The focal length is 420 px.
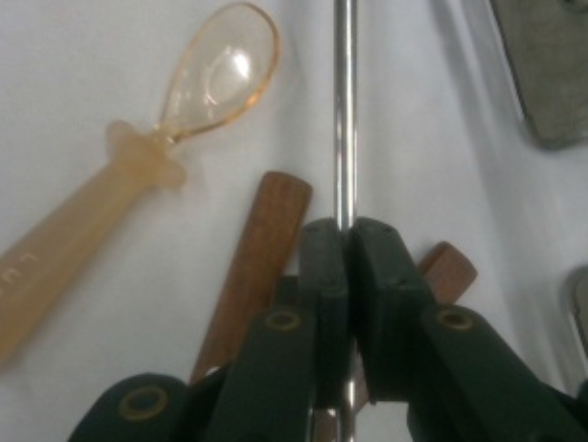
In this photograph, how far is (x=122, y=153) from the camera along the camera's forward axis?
0.395 feet

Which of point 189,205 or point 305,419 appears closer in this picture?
point 305,419

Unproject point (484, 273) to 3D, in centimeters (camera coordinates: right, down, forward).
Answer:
(6.6, 1.8, 14.3)

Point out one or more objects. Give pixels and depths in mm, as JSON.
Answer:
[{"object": "amber plastic baby spoon", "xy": [93, 195], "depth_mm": 117}, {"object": "steel chopstick", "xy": [344, 109], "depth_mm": 120}]

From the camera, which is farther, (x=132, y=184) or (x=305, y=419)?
(x=132, y=184)

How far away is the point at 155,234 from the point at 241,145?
0.039 m

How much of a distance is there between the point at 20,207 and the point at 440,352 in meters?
0.121

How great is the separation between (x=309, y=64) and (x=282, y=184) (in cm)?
4.7

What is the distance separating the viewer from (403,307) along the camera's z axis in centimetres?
7.3

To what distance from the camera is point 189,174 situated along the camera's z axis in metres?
0.132

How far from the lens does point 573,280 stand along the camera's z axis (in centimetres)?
14.7

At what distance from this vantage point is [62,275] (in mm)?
111

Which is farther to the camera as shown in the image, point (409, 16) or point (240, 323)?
point (409, 16)

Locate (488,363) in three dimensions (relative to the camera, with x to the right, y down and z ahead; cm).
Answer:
(2.8, 2.0, 5.8)

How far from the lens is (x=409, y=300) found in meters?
0.073

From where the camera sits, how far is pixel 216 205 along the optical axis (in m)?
0.132

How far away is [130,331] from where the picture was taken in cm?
12.3

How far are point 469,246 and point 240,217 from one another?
79mm
